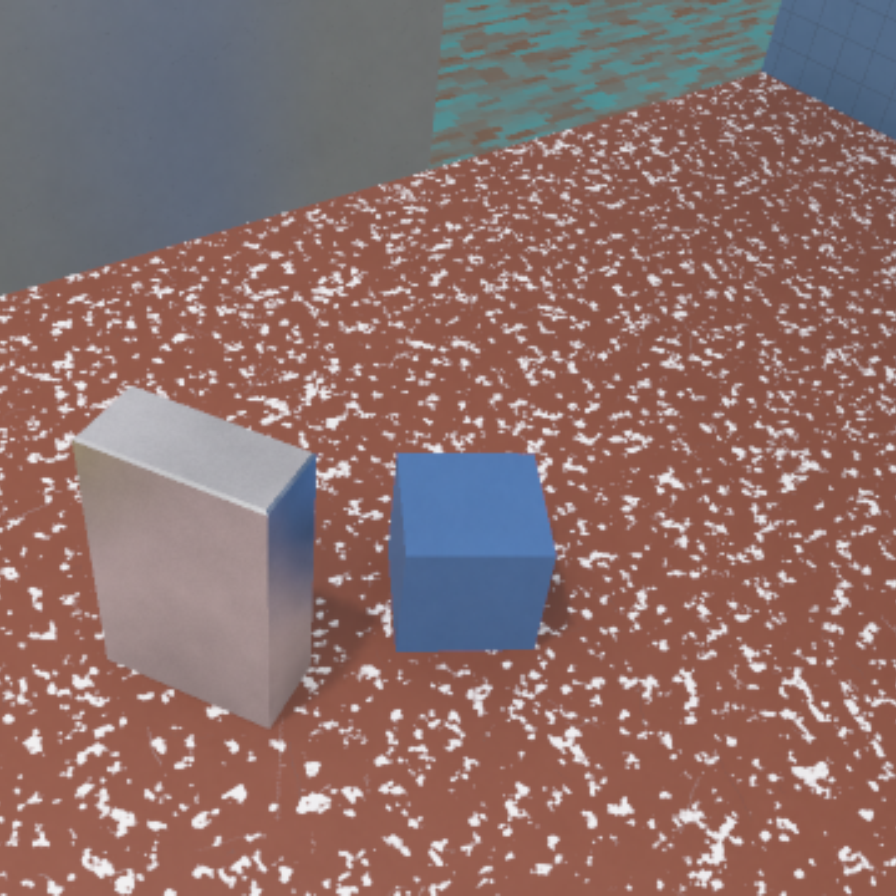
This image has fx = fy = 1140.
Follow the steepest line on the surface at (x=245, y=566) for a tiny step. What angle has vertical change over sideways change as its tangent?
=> 90 degrees.
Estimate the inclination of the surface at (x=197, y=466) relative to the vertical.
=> 90 degrees.
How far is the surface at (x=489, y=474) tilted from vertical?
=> 90 degrees.
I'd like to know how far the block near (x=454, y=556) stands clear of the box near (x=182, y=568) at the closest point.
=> 25 millimeters.
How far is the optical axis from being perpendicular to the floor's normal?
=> 42 degrees.
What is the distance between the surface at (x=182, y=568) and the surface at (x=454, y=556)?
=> 72 millimeters.
